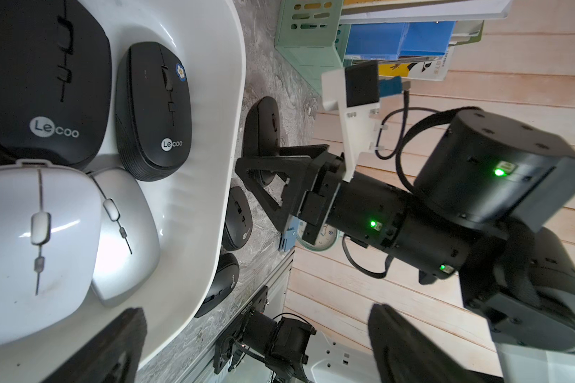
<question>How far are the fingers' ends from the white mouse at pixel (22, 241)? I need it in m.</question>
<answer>Estimated at 0.106 m.</answer>
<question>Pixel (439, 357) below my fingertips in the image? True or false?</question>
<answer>True.</answer>
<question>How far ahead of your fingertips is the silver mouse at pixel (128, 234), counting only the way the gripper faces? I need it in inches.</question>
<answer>That'd be 3.1 in.</answer>
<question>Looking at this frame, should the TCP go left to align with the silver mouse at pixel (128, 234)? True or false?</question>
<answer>True.</answer>
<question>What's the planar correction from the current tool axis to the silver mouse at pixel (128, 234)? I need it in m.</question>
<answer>The gripper should go 0.095 m left and 0.026 m down.</answer>
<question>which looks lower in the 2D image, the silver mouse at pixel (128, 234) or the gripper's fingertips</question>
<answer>In the 2D image, the gripper's fingertips appear lower than the silver mouse at pixel (128, 234).</answer>
